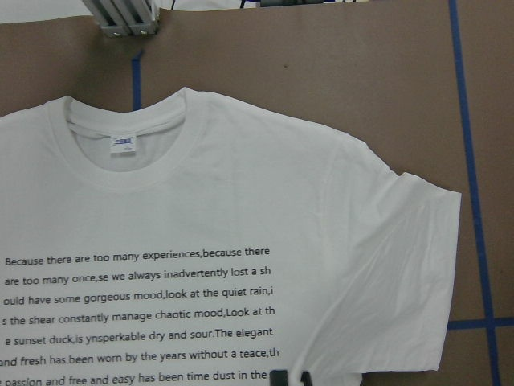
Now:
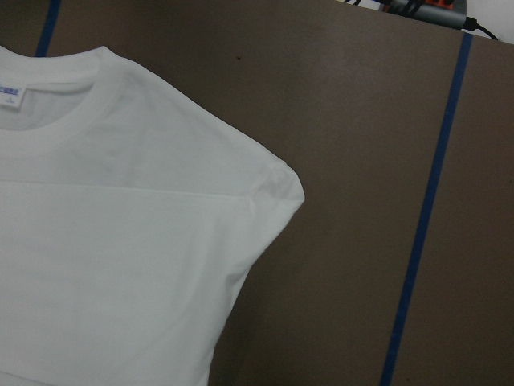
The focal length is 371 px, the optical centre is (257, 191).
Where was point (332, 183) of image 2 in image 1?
[387, 137]
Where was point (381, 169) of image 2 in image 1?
[420, 115]
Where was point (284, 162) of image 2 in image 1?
[347, 133]
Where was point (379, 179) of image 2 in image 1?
[421, 123]
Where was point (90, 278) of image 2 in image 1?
[228, 264]
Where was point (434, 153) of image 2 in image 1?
[456, 91]
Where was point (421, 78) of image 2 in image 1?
[427, 39]
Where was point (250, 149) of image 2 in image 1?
[317, 131]
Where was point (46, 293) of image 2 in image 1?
[198, 285]
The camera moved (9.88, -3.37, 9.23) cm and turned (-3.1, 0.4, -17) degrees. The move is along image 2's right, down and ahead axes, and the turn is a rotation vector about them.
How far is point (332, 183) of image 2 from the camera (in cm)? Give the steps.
In image 1: (387, 137)
Lens distortion: small
With the camera's turn undone = (387, 137) rotated by (3.1, -0.4, 17) degrees = (398, 157)
Shift in x = 398 - 332 = 66 px
Pixels from centre = 398 - 257 = 141 px
Depth = (focal length * move right - pixels from centre * move ahead) / shift = (371 * 9.88 - 141 * 9.23) / 66 = (3665.48 - 1301.43) / 66 = 2364.05 / 66 = 35.8 cm
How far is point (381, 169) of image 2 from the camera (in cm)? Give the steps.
In image 1: (420, 115)
Lens distortion: small
With the camera's turn undone = (420, 115) rotated by (3.1, -0.4, 17) degrees = (437, 146)
Shift in x = 437 - 381 = 56 px
Pixels from centre = 437 - 257 = 180 px
Depth = (focal length * move right - pixels from centre * move ahead) / shift = (371 * 9.88 - 180 * 9.23) / 56 = (3665.48 - 1661.4) / 56 = 2004.08 / 56 = 35.8 cm
